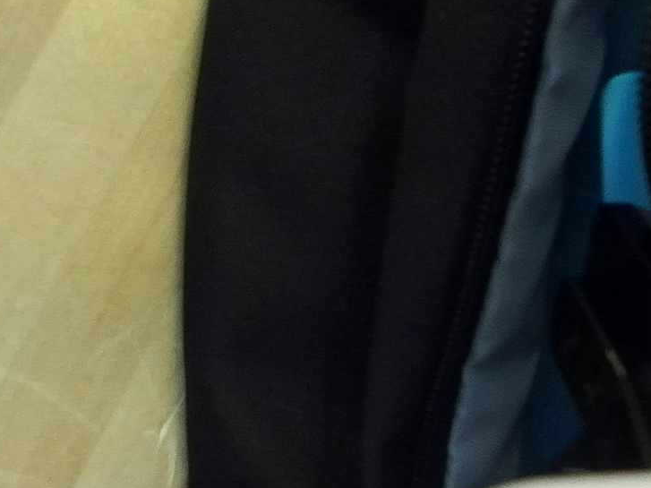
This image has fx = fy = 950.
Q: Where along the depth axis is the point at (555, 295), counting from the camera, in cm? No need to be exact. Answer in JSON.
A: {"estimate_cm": 17}
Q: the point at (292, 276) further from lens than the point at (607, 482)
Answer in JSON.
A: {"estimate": true}
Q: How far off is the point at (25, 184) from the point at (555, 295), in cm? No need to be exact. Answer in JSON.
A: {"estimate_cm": 11}
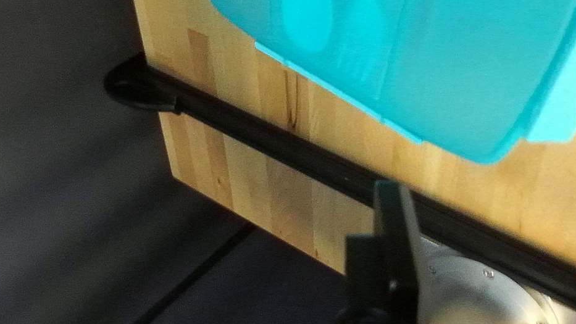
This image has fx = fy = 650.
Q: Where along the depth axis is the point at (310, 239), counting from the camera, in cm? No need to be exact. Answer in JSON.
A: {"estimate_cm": 66}
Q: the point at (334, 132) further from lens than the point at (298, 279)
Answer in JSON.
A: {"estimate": false}
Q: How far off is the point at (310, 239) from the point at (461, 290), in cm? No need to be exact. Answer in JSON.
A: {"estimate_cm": 21}
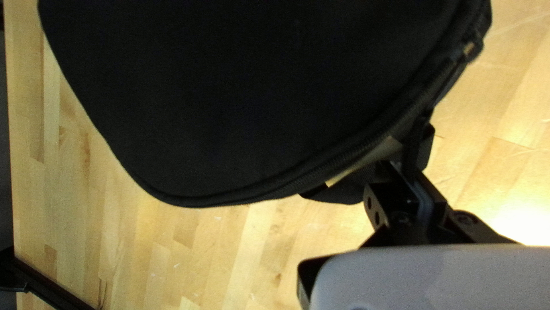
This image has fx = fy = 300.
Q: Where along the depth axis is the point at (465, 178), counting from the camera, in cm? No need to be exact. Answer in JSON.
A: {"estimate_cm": 24}
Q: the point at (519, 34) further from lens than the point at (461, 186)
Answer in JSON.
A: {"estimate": false}
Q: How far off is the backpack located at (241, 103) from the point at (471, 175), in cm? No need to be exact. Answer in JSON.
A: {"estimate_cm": 19}
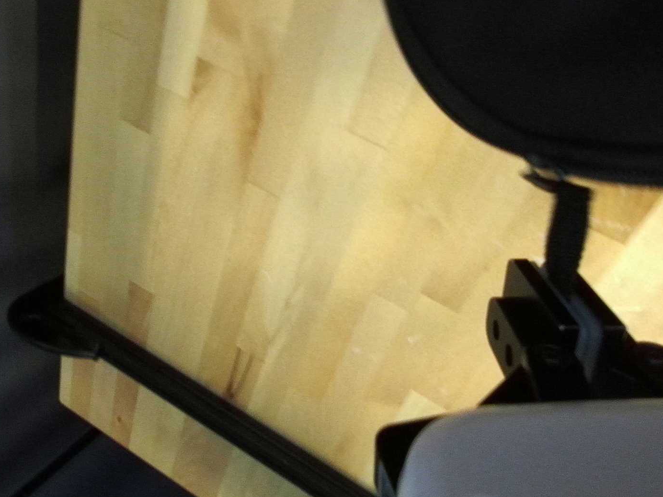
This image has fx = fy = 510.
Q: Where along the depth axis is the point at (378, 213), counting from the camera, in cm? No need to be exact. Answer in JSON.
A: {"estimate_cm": 32}
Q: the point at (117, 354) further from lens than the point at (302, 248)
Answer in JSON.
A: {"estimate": true}
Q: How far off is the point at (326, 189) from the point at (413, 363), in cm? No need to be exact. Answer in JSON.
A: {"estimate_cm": 14}
